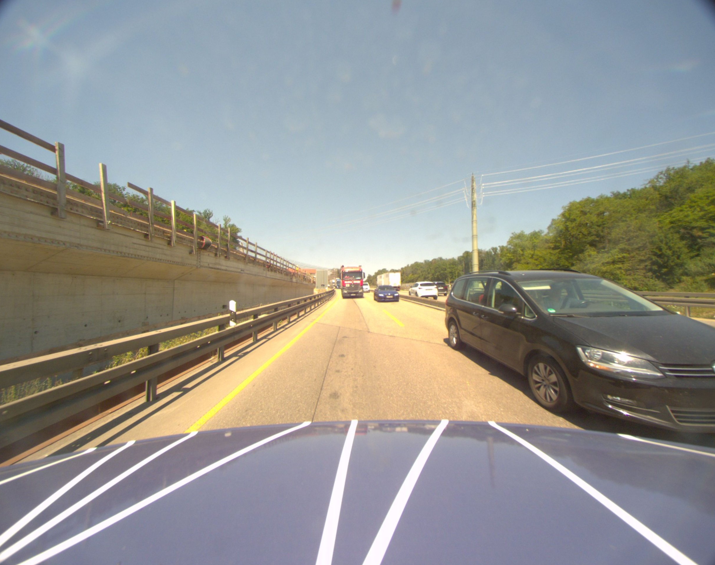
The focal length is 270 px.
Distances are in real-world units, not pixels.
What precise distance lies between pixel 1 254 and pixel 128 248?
2832 mm

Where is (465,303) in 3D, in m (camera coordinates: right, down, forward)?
(2.20, 0.44, 5.51)

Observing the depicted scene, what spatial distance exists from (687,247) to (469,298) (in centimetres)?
7551

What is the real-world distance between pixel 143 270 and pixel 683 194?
87.9 meters

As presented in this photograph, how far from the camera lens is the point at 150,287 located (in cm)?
1019

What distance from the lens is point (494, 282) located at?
5.39 m

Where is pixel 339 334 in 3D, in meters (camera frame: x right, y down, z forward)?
(-0.64, 1.78, 9.02)

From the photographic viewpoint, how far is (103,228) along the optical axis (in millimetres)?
6977

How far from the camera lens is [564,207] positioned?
67.6 m

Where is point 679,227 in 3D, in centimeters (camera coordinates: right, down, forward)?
(6093, -1031, 5140)

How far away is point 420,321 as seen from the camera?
11521mm

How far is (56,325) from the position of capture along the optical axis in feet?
22.6

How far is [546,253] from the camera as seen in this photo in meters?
71.3

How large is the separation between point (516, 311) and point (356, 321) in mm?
7664

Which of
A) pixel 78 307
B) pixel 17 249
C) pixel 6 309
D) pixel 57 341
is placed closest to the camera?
pixel 17 249

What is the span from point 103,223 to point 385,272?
56330 millimetres

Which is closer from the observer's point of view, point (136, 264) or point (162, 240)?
point (136, 264)

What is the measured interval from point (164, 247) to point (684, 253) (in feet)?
241

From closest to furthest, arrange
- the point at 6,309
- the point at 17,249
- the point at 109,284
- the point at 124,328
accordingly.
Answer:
the point at 17,249 < the point at 6,309 < the point at 109,284 < the point at 124,328

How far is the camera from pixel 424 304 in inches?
712

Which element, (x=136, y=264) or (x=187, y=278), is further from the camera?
(x=187, y=278)

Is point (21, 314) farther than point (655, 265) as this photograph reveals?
No

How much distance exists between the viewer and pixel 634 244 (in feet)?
160
